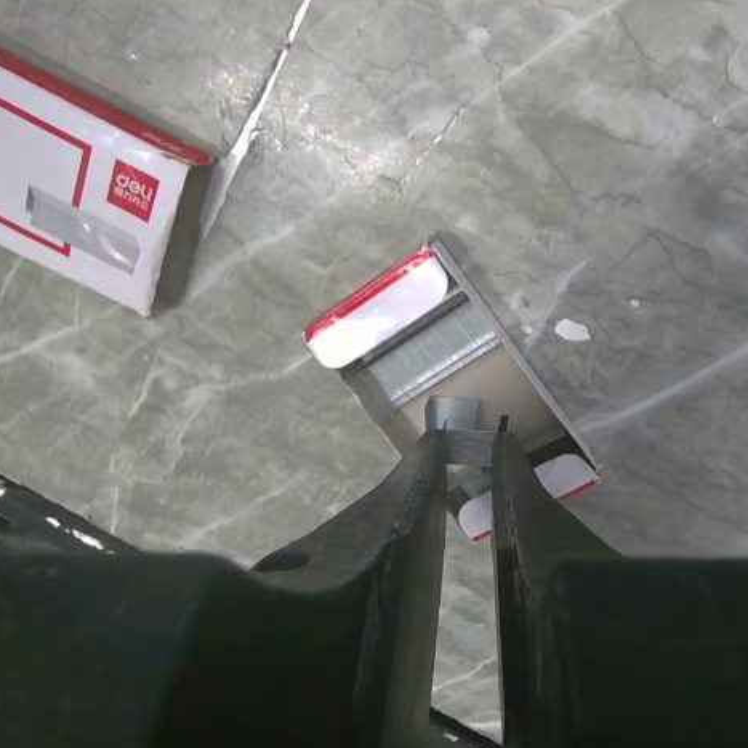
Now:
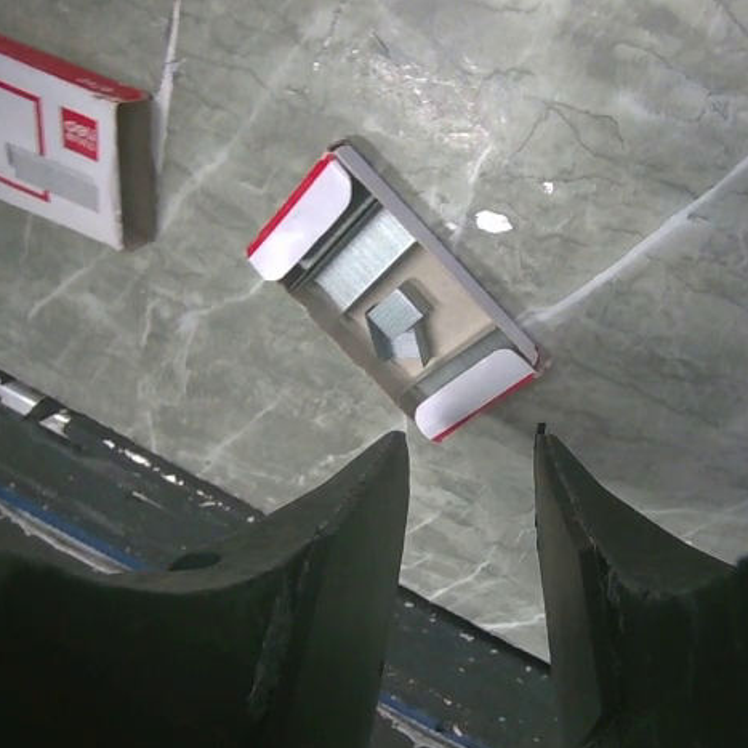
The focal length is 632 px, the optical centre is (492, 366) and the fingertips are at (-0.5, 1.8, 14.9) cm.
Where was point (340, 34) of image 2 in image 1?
[452, 135]
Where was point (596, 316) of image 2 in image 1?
[655, 426]
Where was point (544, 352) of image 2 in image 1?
[597, 456]
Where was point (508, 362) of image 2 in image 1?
[572, 467]
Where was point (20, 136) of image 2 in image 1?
[50, 182]
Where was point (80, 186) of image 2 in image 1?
[116, 245]
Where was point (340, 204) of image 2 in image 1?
[431, 299]
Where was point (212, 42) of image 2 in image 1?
[305, 118]
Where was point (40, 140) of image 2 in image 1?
[78, 189]
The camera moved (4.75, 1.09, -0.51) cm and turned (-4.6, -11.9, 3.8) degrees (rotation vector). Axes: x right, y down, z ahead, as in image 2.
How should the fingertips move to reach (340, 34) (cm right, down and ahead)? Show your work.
In image 1: (452, 135)
Lens distortion: small
With the camera's turn undone = (452, 135) rotated by (4.6, 11.9, -3.8) degrees = (567, 73)
Parallax in x = 567 − 340 = 227 px
Pixels from centre = 567 − 492 = 75 px
Depth = (focal length × move right − pixels from centre × move ahead) / parallax = (632 × 4.75 − 75 × (-0.51)) / 227 = (3002 − (-38.25)) / 227 = 3040.25 / 227 = 13.4 cm
Right of the camera = (x − centre x) × depth / focal length = (340 − 492) × 13.4 / 632 = -3.2 cm
Down from the camera = (y − centre y) × depth / focal length = (34 − 366) × 13.4 / 632 = -7.0 cm
Offset = (right, down, depth) − fingertips = (-3.2, -7.0, 13.4) − (-0.5, 1.8, 14.9) = (-2.7, -8.8, -1.5) cm
If I closed now, would that point be between the fingertips? no
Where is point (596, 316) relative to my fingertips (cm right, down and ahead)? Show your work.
In image 1: (655, 426)
Lens distortion: small
With the camera's turn undone = (655, 426) rotated by (4.6, 11.9, -3.8) degrees = (806, 361)
Parallax in x = 806 − 596 = 210 px
Pixels from centre = 806 − 492 = 314 px
Depth = (focal length × move right − pixels from centre × move ahead) / parallax = (632 × 4.75 − 314 × (-0.51)) / 210 = (3002 − (-160.14)) / 210 = 3162.14 / 210 = 15.1 cm
Right of the camera = (x − centre x) × depth / focal length = (596 − 492) × 15.1 / 632 = 2.5 cm
Down from the camera = (y − centre y) × depth / focal length = (316 − 366) × 15.1 / 632 = -1.2 cm
Offset = (right, down, depth) − fingertips = (2.5, -1.2, 15.1) − (-0.5, 1.8, 14.9) = (3.0, -3.0, 0.2) cm
If I closed now, would that point be between the fingertips? no
